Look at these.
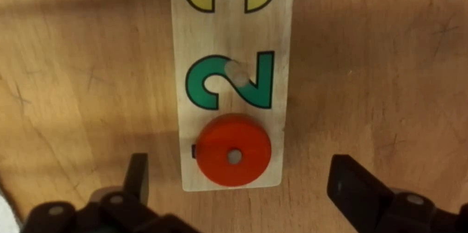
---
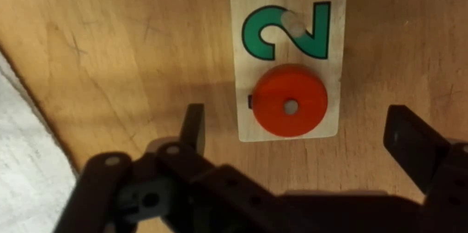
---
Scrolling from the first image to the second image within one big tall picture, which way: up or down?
down
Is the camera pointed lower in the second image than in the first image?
yes
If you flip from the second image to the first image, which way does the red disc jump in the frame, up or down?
down
